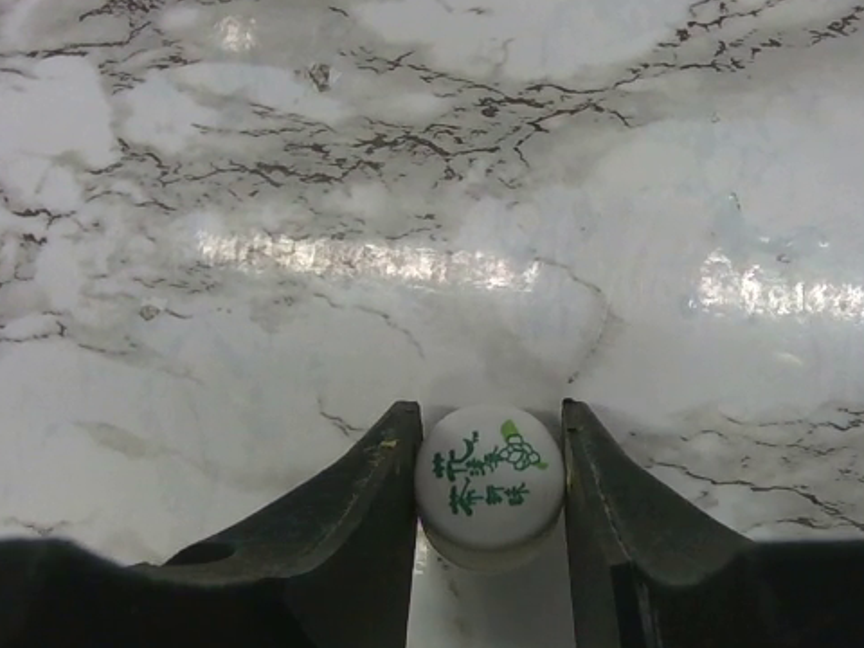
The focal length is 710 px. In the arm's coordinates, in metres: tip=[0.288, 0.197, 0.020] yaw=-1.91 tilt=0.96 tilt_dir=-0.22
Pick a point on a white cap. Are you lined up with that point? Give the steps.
White cap: at (490, 468)
Spot straight below the gripper: (492, 423)
Offset right in the image ≈ 0.004 m
Offset up in the image ≈ -0.007 m
Image right, in the arm's axes = (cos(yaw), sin(yaw)) = (cos(-1.91), sin(-1.91)) = (-0.333, -0.943)
Image up, in the arm's axes = (-sin(yaw), cos(yaw)) = (0.943, -0.333)
Move = offset right · image right + offset up · image up = 0.004 · (-0.333, -0.943) + (-0.007) · (0.943, -0.333) = (-0.008, -0.001) m
Target = tip + move = (0.288, 0.197) + (-0.008, -0.001) = (0.280, 0.196) m
Length of the move = √((-0.008)² + (-0.001)²) = 0.008 m
Lined up (within 0.02 m)? 0.008 < 0.02, so yes
